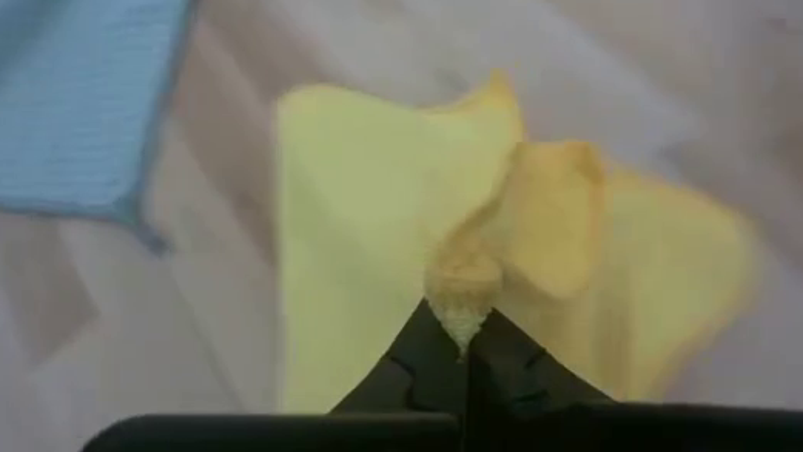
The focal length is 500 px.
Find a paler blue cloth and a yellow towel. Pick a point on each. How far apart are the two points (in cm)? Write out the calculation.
Paler blue cloth: at (43, 23), depth ≈ 31.3 cm
Yellow towel: at (547, 204), depth ≈ 17.0 cm
Gap in the image plane ≈ 30.0 cm
Depth gap = 31.3 - 17.0 = 14.3 cm
Distance = sqrt(gap in the image plane^2 + depth gap^2) = sqrt(30.0^2 + 14.3^2) = 33.2 cm
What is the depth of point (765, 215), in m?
0.177
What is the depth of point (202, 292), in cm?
23.5
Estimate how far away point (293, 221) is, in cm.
20.6
